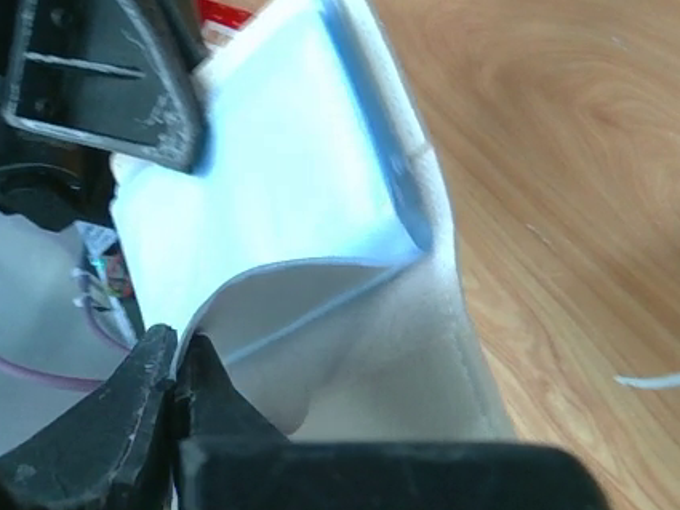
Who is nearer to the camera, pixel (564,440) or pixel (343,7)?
Pixel (343,7)
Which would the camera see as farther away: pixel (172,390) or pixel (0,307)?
Pixel (0,307)
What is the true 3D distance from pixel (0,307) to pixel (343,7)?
About 58.8cm
